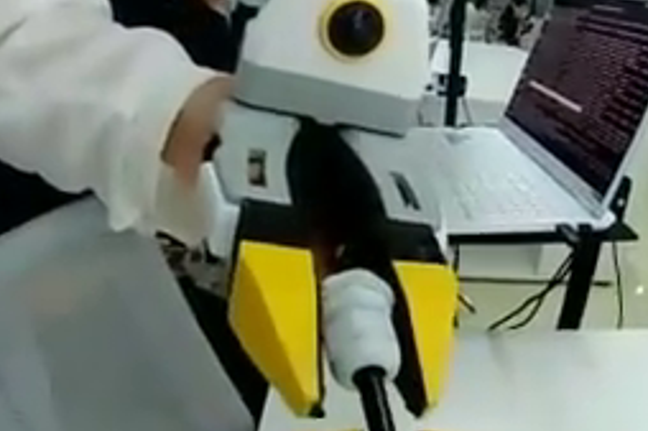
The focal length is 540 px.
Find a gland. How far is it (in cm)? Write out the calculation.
Position in the image: (360, 325)
Opposite edges: (322, 332), (393, 324)
Span in the image = sqrt((393 - 322)**2 + (332 - 324)**2) = 71 px
Real span ~ 1.8 cm
Distance from the camera = focal length * real span / span in the image = 540 * 1.8 / 71 = 13.7 cm
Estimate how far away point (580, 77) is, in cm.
63.3
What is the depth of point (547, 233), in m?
0.529
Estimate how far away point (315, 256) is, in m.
0.153
